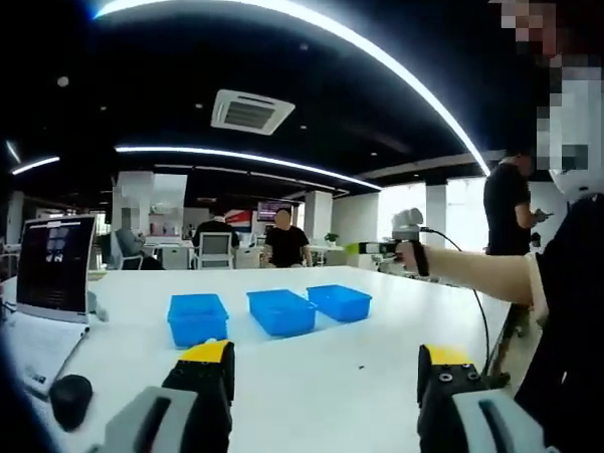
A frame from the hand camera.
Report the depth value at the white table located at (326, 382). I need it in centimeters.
23.9cm

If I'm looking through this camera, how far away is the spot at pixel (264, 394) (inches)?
8.2in

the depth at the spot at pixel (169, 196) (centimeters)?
352.1cm

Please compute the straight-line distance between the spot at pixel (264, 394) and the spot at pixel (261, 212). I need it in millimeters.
3462mm

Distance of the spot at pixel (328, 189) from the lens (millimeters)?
5416mm

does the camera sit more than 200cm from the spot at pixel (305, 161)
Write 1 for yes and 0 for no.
1

